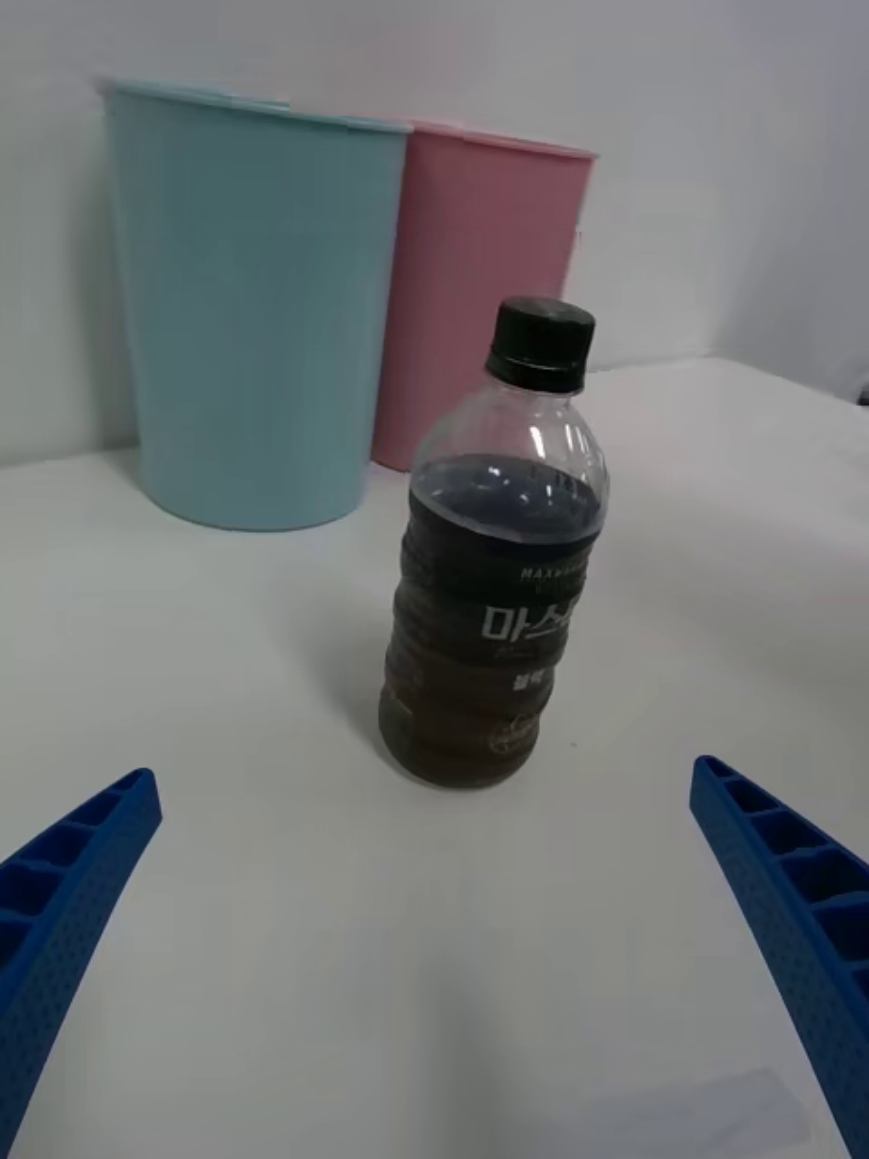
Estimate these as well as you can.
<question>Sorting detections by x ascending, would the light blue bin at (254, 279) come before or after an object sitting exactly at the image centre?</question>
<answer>Before.</answer>
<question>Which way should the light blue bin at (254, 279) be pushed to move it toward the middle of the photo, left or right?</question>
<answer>Right.</answer>
